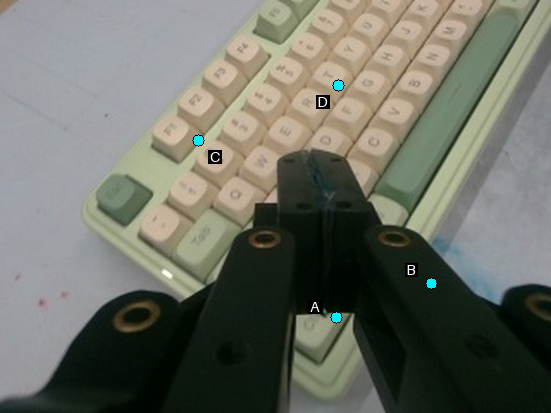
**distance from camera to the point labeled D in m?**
0.178

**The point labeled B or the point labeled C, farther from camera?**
point labeled C

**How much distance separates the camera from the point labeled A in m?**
0.134

